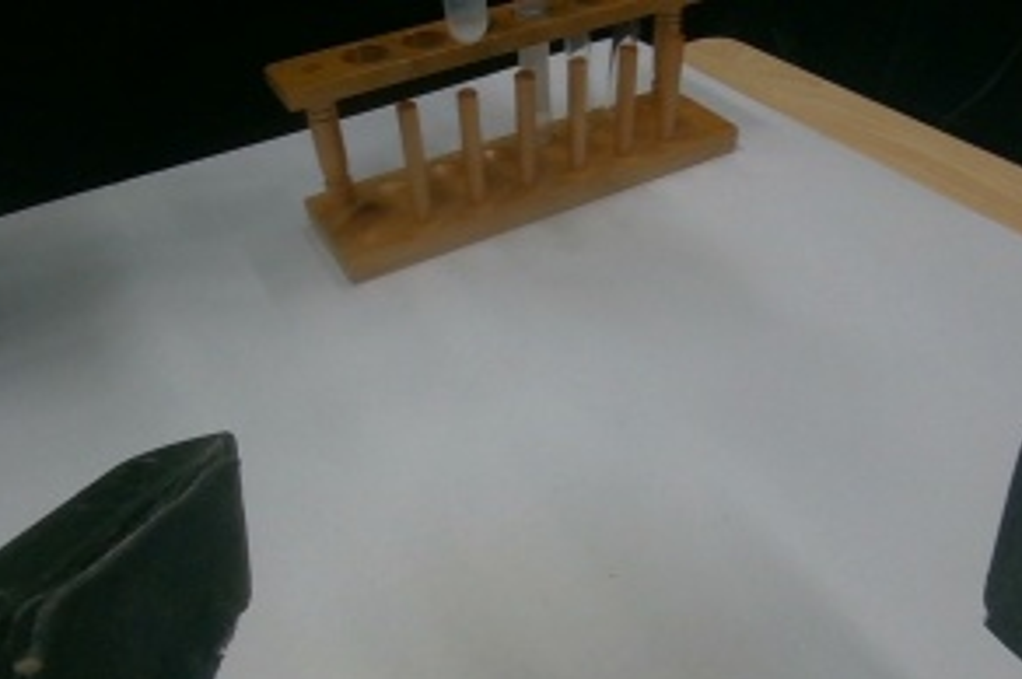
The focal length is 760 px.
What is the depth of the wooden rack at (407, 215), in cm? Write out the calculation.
Real size ≈ 21.0 cm
Edge pixels: (325, 170), (682, 46)
Apparent size = √((682 − 325)² + (170 − 46)²) = 378 px
Distance = focal length × real size / apparent size = 760 × 21.0 / 378 = 42.2 cm
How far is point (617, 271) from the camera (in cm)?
37.3
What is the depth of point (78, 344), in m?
0.352
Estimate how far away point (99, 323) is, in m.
0.363
